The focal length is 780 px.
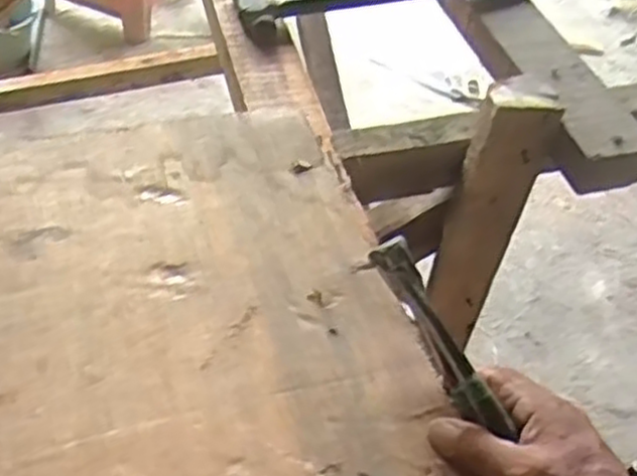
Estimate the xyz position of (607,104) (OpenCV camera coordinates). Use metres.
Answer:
(0.257, -0.120, 0.705)

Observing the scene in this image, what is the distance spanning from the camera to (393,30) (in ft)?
7.15

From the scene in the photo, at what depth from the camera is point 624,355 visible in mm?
1701

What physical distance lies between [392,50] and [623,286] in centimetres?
88.7

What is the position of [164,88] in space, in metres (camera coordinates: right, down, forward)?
(-0.400, -0.391, 2.014)

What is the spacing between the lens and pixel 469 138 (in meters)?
0.74

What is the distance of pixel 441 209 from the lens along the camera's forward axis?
0.81m

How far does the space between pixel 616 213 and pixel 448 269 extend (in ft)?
4.27

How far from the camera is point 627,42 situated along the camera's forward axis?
2.55 metres

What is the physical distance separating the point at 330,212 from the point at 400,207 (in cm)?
25.3

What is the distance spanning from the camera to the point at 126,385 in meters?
0.47

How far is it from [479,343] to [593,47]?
1328 millimetres

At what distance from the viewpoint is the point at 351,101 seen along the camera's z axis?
2344mm

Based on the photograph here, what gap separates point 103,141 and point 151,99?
1483 millimetres

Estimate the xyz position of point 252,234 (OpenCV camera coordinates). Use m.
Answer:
(-0.047, -0.002, 0.559)

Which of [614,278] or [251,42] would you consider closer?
[251,42]

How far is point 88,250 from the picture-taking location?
1.728 feet

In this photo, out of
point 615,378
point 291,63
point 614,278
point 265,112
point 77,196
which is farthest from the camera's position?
point 614,278

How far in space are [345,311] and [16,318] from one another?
0.700 feet

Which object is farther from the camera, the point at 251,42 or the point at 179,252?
the point at 251,42

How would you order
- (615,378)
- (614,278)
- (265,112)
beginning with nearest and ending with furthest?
(265,112) → (615,378) → (614,278)

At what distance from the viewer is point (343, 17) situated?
2224 mm

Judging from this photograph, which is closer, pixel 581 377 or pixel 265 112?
pixel 265 112
